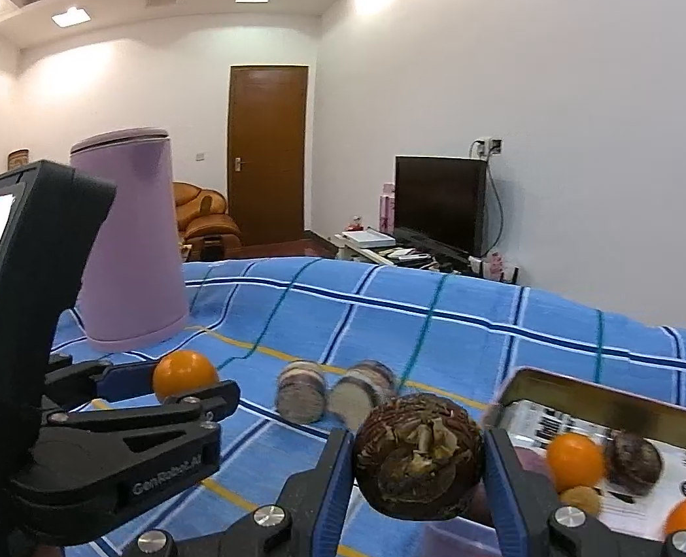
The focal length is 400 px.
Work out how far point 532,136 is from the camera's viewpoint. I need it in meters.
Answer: Maybe 1.505 meters.
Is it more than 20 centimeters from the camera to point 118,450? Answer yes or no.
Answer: no
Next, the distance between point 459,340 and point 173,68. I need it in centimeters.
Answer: About 461.6 centimeters.
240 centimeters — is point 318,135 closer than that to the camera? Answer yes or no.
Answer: no
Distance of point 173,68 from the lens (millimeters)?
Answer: Approximately 3720 millimeters.
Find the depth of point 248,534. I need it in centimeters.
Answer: 6.6 centimeters, roughly.
